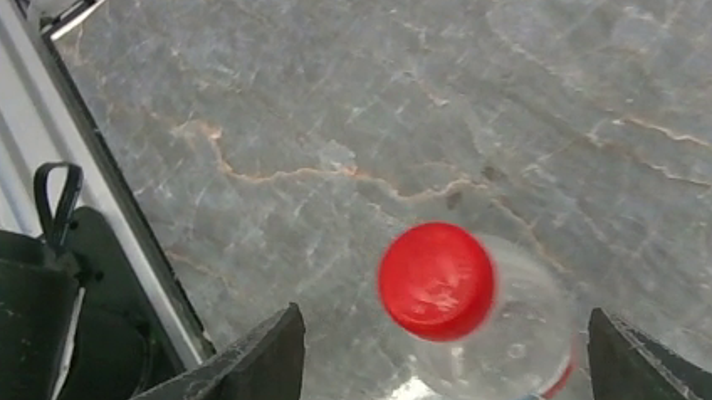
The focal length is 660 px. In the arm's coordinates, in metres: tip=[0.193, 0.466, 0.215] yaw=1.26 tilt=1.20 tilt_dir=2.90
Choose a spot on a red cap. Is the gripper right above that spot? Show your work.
Red cap: at (437, 274)
Going straight down, the gripper lands at: (490, 370)
Offset right in the picture ≈ -0.007 m
Offset up in the picture ≈ 0.018 m
Picture right, in the arm's axes = (cos(yaw), sin(yaw)) = (cos(1.26), sin(1.26)) = (0.306, 0.952)
Picture up, in the arm's axes = (-sin(yaw), cos(yaw)) = (-0.952, 0.306)
Move = offset right × picture right + offset up × picture up = -0.007 × (0.306, 0.952) + 0.018 × (-0.952, 0.306) = (-0.019, -0.001) m
Target = tip + move = (0.193, 0.466) + (-0.019, -0.001) = (0.174, 0.465) m
Distance to move = √((-0.019)² + (-0.001)²) = 0.019 m
Lined up (within 0.02 m)? 0.019 < 0.02, so yes
